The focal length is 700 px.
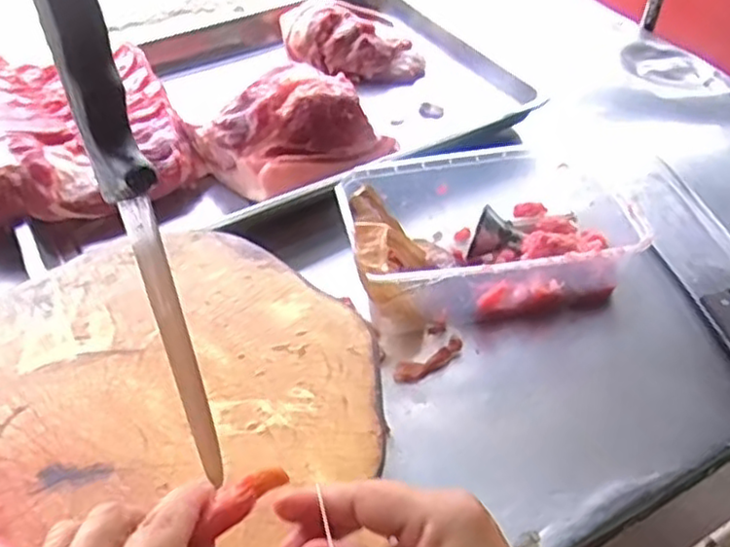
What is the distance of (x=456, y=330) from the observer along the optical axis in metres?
0.620

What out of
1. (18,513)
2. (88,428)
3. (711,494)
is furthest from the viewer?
(711,494)

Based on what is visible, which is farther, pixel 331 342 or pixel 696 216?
pixel 696 216

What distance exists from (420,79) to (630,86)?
0.969ft

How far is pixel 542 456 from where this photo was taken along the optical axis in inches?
21.30

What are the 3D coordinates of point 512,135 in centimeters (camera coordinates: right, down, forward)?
(17.7, -16.5, 83.4)

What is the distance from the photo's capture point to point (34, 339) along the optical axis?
0.482 m

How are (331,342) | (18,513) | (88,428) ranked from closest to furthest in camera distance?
(18,513), (88,428), (331,342)

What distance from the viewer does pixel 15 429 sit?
437 millimetres

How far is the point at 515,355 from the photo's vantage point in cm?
60.8

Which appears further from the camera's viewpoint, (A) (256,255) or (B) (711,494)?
(B) (711,494)

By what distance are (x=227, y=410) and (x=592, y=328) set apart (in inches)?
13.71

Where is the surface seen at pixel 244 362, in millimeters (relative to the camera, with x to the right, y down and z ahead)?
(-82, 61, 477)

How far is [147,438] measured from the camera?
17.10 inches

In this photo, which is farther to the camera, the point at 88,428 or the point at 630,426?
the point at 630,426

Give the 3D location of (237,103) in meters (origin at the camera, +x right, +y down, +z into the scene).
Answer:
(-0.133, -0.177, 0.724)

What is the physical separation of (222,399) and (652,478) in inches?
12.81

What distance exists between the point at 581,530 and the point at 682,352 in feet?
0.659

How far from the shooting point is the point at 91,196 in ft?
2.260

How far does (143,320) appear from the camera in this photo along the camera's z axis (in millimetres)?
504

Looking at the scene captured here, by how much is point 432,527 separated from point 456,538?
0.035ft

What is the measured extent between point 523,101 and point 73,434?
61.3 centimetres

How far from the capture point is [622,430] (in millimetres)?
558
